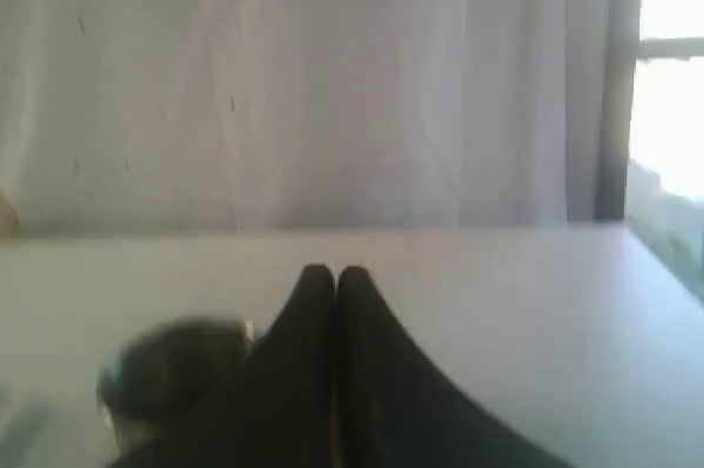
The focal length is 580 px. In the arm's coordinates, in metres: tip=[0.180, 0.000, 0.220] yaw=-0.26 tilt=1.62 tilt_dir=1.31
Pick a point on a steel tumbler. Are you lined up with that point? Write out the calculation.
Steel tumbler: pixel (171, 365)
Where the gripper would land if it went straight down: below the picture
Gap right in the picture ≈ -0.116 m
Gap up in the picture ≈ 0.219 m
Picture right, in the arm's axes = (cos(yaw), sin(yaw)) = (cos(-0.26), sin(-0.26)) = (0.966, -0.257)
Picture up, in the arm's axes = (-sin(yaw), cos(yaw)) = (0.257, 0.966)
Move = gap right · picture right + gap up · picture up = -0.116 · (0.966, -0.257) + 0.219 · (0.257, 0.966) = (-0.056, 0.241) m
New position = tip + move = (0.180, 0.000) + (-0.056, 0.241) = (0.124, 0.241) m
Length of the move = √((-0.056)² + 0.241²) = 0.247 m
Lined up (within 0.02 m)? 0.247 ≥ 0.02, so no
